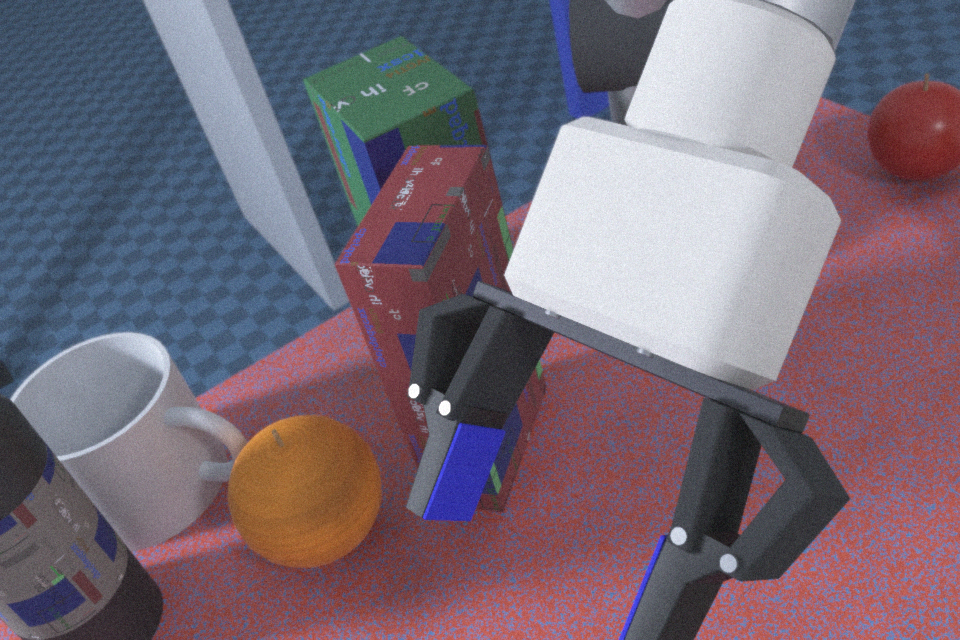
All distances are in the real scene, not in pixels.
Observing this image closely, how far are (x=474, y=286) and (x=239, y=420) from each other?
0.214 m

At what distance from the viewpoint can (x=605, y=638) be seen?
416mm

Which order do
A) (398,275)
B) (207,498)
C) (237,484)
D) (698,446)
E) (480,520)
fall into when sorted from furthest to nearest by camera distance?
(207,498)
(480,520)
(237,484)
(398,275)
(698,446)

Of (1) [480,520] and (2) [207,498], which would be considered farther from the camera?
(2) [207,498]

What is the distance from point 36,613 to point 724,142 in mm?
351

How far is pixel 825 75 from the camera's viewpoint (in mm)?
271

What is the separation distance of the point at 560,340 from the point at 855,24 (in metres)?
2.219

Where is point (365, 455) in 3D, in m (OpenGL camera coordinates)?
(-0.055, -0.065, -0.460)

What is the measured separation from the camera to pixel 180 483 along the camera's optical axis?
502mm

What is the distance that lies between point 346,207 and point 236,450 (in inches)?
73.83

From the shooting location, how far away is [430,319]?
0.322 m

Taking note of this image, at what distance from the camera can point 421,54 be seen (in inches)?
20.57

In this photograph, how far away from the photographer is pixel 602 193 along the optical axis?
276 millimetres

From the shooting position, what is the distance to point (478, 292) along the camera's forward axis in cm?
31.6

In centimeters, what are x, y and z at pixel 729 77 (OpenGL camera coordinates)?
(6.7, 6.6, -26.0)

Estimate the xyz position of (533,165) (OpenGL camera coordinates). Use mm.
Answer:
(127, 367, -2278)

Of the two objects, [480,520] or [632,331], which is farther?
[480,520]

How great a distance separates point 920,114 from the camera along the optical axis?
559 millimetres

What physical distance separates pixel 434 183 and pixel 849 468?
0.774 feet

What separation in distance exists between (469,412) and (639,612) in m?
0.085

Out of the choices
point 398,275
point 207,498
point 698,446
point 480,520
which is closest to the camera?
point 698,446

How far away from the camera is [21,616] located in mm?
418

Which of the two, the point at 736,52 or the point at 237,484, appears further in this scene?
the point at 237,484
